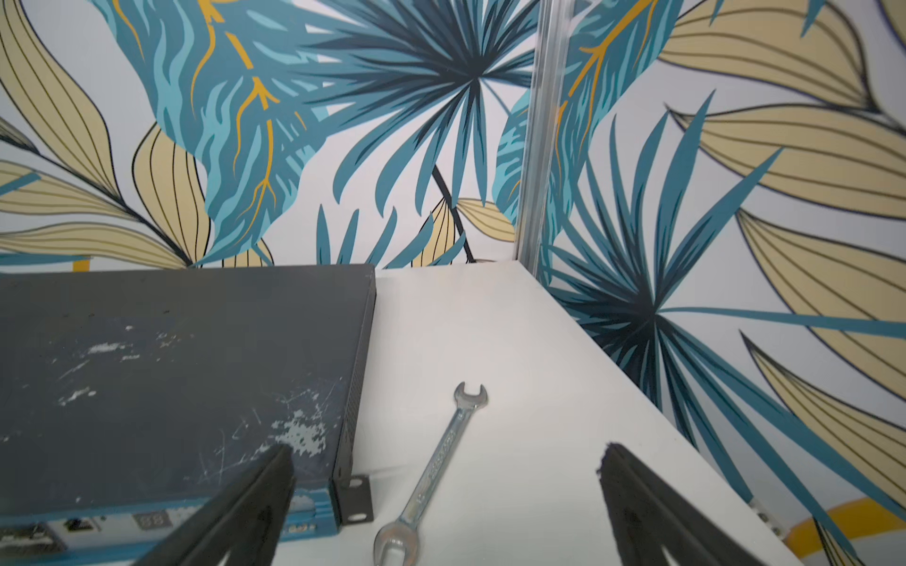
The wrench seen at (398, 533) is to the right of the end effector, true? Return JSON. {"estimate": false}
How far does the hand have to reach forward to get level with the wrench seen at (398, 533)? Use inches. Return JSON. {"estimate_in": 1.8}
